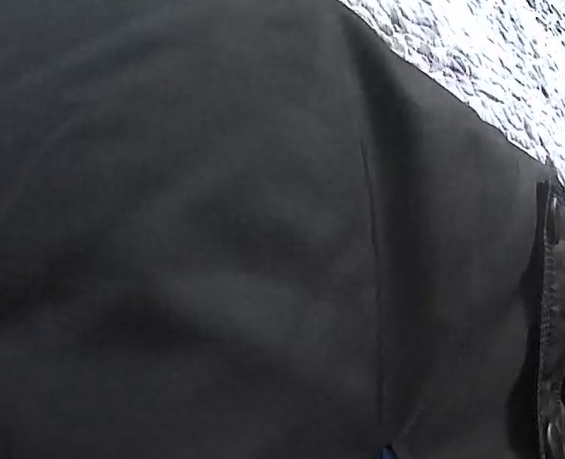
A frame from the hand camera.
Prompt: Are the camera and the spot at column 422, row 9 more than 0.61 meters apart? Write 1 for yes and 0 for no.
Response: 0

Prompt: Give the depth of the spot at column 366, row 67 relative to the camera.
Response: 0.134 meters

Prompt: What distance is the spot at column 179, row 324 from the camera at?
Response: 0.092 meters

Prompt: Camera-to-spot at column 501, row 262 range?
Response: 0.156 meters

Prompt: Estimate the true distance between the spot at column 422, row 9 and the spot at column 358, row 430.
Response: 0.348 meters

